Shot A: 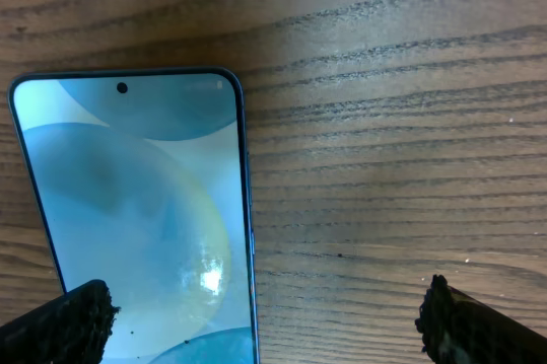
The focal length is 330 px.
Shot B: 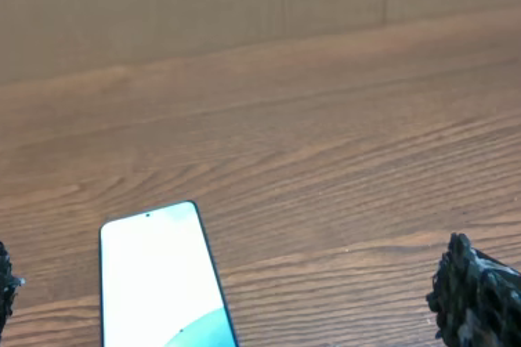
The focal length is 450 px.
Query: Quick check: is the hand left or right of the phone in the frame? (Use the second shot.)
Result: Right
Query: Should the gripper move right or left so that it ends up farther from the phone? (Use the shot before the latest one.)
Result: Right
